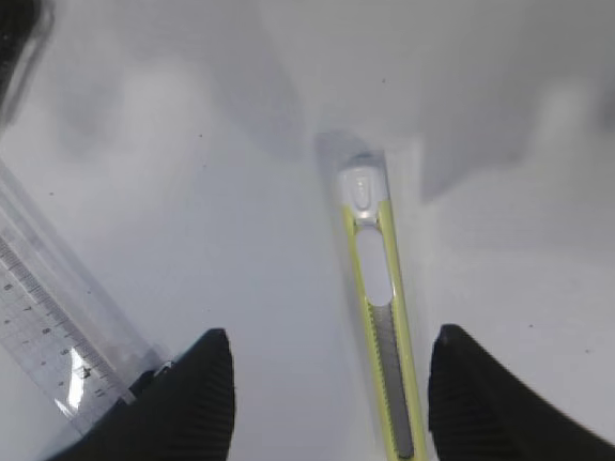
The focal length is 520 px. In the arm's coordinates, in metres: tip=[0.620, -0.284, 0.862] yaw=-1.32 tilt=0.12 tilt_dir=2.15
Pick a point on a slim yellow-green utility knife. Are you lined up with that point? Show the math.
Slim yellow-green utility knife: at (365, 194)
Spot straight below the gripper: (343, 240)
Gap right in the picture ≈ 0.006 m
Gap up in the picture ≈ 0.016 m
Picture right, in the arm's axes = (cos(yaw), sin(yaw)) = (cos(-1.32), sin(-1.32)) = (0.248, -0.969)
Picture up, in the arm's axes = (-sin(yaw), cos(yaw)) = (0.969, 0.248)
Move = gap right × picture right + gap up × picture up = 0.006 × (0.248, -0.969) + 0.016 × (0.969, 0.248) = (0.017, -0.002) m
Target = tip + move = (0.620, -0.284) + (0.017, -0.002) = (0.637, -0.286) m
Distance to move = √(0.017² + (-0.002)²) = 0.017 m
Lined up (within 0.02 m)? 0.017 < 0.02, so yes
